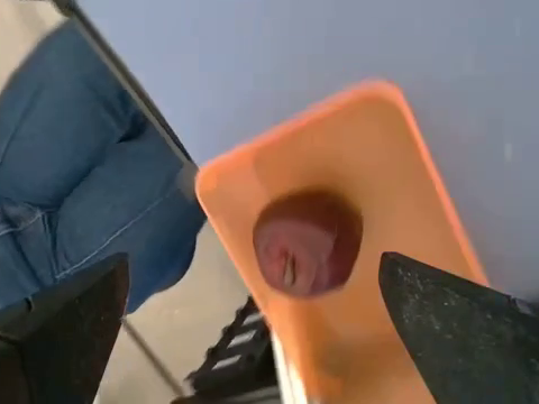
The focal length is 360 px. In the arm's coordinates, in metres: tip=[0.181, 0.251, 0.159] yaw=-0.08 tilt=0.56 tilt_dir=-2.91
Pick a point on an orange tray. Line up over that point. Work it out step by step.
Orange tray: at (347, 149)
Spot straight below the gripper: (364, 126)
Error right in the picture ≈ -0.008 m
Error up in the picture ≈ -0.017 m
Picture right, in the arm's axes = (cos(yaw), sin(yaw)) = (cos(-0.08), sin(-0.08)) = (0.997, -0.080)
Picture up, in the arm's axes = (-sin(yaw), cos(yaw)) = (0.080, 0.997)
Move = error right · picture right + error up · picture up = -0.008 · (0.997, -0.080) + (-0.017) · (0.080, 0.997) = (-0.009, -0.016) m
Target = tip + move = (0.181, 0.251) + (-0.009, -0.016) = (0.172, 0.235) m
Length of the move = √((-0.009)² + (-0.016)²) = 0.018 m
Lined up to begin with (within 0.02 m)? 0.018 < 0.02, so yes
